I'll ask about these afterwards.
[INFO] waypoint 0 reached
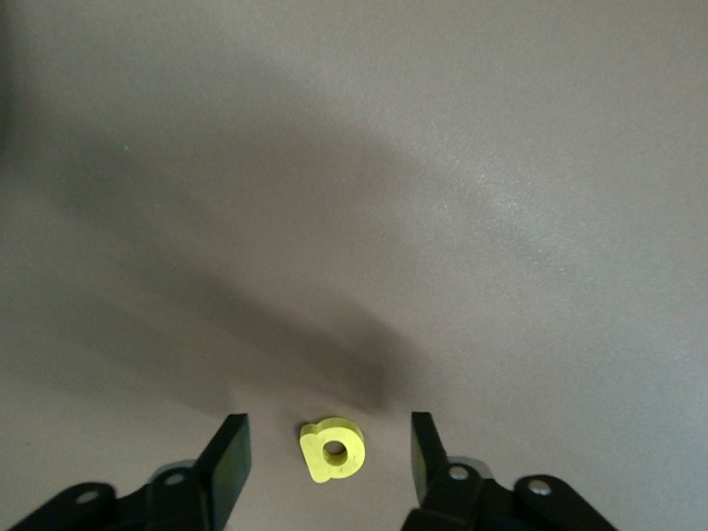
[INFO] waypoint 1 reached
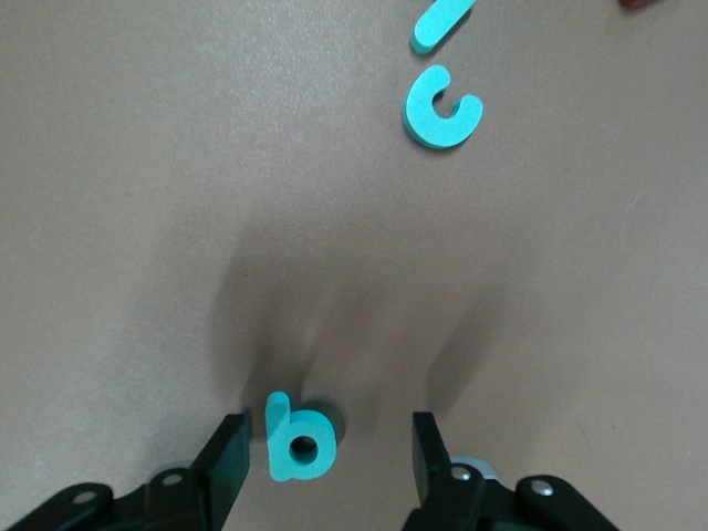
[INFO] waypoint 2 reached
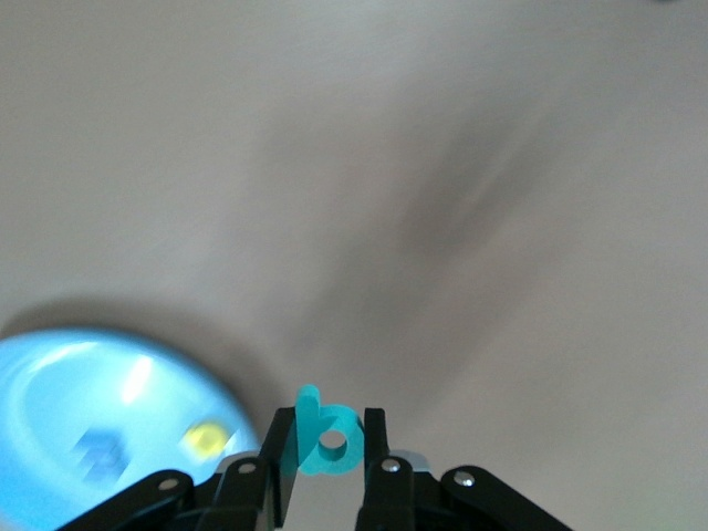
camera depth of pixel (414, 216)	219 millimeters
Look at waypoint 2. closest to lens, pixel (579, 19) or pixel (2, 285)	pixel (579, 19)
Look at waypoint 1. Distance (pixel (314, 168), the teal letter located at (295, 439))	101 millimeters
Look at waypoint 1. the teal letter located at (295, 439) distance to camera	162 millimeters
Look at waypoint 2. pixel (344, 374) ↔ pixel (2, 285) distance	203 millimeters
